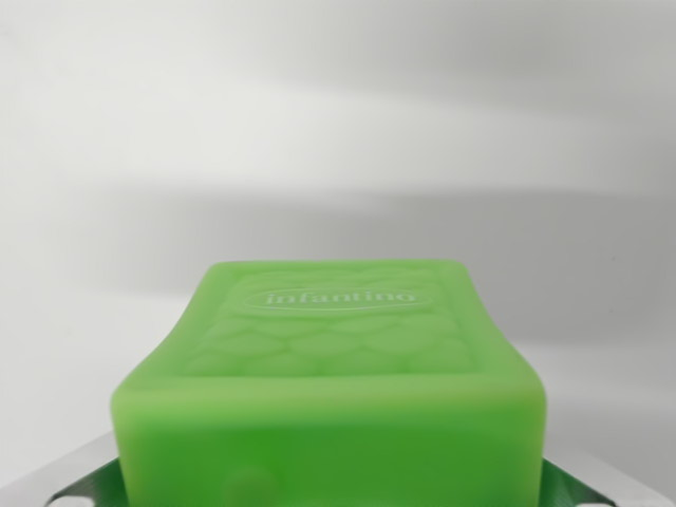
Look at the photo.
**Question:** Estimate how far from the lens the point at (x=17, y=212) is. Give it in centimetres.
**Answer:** Depth: 19 cm.

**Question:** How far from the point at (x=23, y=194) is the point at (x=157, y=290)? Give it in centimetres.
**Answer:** My estimate is 6 cm.

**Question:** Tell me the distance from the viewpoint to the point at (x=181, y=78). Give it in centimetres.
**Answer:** 18 cm, roughly.

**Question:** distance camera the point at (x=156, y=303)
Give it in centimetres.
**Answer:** Depth: 20 cm.

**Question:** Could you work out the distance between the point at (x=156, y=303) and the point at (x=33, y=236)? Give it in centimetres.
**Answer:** About 5 cm, straight-line.

